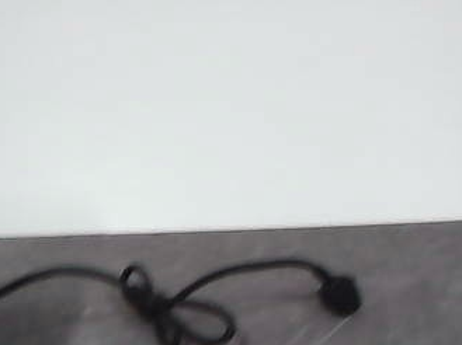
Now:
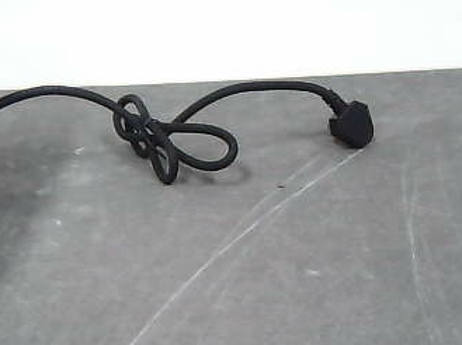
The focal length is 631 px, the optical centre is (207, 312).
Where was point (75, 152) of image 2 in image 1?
[84, 312]
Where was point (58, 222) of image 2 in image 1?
out of view
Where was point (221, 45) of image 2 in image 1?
[220, 201]
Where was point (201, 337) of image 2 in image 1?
out of view
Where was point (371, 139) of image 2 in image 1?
[358, 307]
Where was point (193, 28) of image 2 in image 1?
[194, 187]
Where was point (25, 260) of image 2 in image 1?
out of view
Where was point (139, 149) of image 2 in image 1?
[144, 313]
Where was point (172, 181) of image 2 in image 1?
out of view
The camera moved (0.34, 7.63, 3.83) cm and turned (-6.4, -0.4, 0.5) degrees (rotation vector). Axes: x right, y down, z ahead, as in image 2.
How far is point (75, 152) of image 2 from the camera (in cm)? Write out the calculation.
In image 1: (84, 312)
Lens distortion: small
Without the rotation = (84, 312) rotated by (6.4, 0.4, -0.5) degrees = (88, 242)
Parallax in y = 242 - 152 = 90 px
Pixels from centre = 242 - 312 = -70 px
Depth = (focal length × move down - pixels from centre × move ahead) / parallax = (631 × 7.63 - (-70) × 3.83) / 90 = (4814.53 - (-268.1)) / 90 = 5082.63 / 90 = 56.5 cm
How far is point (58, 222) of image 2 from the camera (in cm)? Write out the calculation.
In image 1: out of view, so can't triangulate
Estimated depth ≈ 45.2 cm
